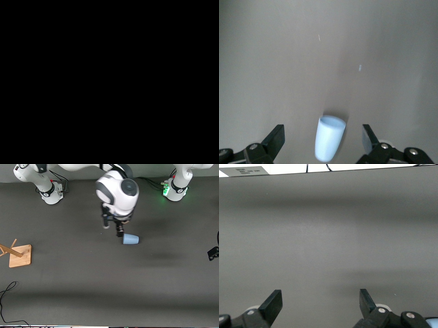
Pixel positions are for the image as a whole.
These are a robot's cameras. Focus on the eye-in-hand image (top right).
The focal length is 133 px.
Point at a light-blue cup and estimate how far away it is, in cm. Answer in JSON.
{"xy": [329, 137], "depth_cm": 36.1}
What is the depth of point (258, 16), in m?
0.413
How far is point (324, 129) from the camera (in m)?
0.361
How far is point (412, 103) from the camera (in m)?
0.435
